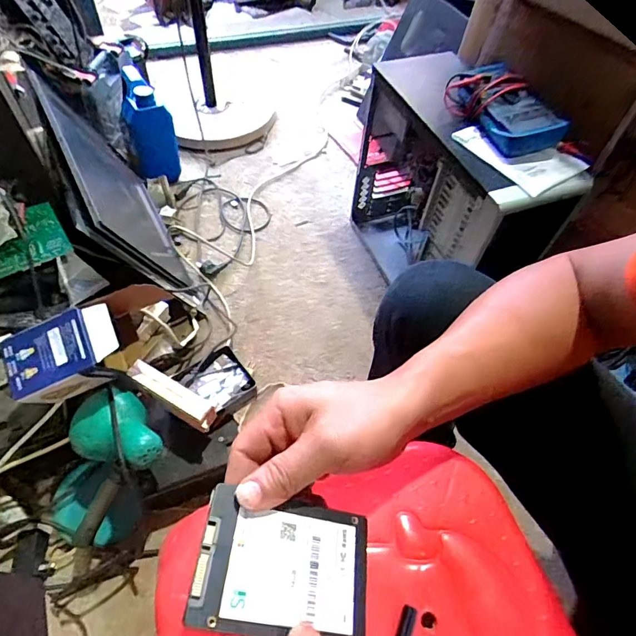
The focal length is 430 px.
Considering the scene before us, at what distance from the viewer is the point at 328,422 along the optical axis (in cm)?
25.0

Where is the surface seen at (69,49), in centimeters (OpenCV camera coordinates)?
(-57.8, -62.4, 100.9)

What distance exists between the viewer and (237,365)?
0.719 metres

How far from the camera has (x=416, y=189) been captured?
92.4 cm

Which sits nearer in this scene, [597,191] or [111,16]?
[597,191]

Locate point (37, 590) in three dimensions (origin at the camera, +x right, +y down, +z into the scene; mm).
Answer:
(-419, 407, 647)

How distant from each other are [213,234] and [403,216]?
0.458 metres

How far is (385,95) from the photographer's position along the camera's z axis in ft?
2.206

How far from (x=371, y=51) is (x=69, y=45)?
70.1cm

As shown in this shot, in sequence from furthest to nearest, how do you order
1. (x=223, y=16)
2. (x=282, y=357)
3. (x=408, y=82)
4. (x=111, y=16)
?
(x=111, y=16)
(x=223, y=16)
(x=282, y=357)
(x=408, y=82)

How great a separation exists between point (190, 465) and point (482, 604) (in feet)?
1.596

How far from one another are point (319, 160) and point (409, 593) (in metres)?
1.030

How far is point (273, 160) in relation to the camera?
3.826 ft

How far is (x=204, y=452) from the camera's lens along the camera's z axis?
673 millimetres

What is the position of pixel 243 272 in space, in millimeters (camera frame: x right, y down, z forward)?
(-174, -107, 1010)

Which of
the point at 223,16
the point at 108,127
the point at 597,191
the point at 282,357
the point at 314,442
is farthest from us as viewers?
the point at 223,16

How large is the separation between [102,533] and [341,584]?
604 mm

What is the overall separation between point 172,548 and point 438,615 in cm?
19.7

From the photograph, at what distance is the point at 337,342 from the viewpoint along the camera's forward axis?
0.911 meters

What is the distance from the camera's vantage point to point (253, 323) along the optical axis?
3.096ft

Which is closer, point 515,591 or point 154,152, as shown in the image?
point 515,591

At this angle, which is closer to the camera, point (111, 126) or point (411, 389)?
point (411, 389)

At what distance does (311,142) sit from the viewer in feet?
3.777
